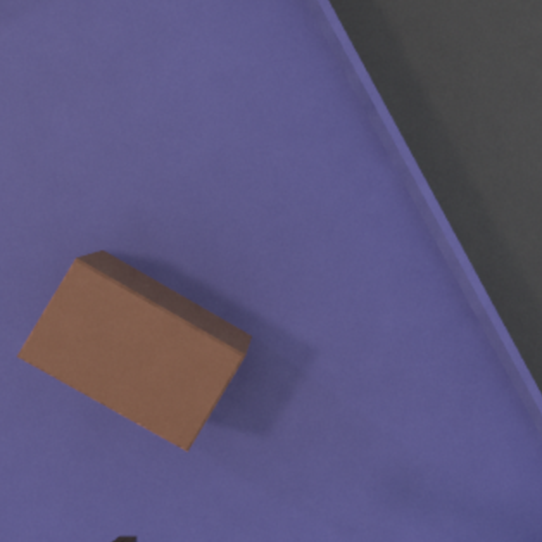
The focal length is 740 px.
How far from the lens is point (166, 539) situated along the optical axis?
0.717 ft

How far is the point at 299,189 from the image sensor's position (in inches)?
8.15

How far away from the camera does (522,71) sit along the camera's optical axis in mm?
204

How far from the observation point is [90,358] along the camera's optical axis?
0.187m

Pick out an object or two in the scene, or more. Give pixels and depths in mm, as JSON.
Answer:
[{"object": "tray", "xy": [240, 180], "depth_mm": 207}, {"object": "block", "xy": [137, 347], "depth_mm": 186}]

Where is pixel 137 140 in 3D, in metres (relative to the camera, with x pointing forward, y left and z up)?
(0.207, 0.037, 0.036)

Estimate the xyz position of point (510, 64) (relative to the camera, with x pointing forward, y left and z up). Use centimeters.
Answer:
(20.4, -6.9, 6.0)

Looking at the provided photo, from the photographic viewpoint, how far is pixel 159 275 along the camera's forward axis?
21.1 centimetres

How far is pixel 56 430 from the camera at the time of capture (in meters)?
0.216

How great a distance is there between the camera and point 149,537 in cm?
21.9

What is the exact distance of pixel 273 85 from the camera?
0.204m
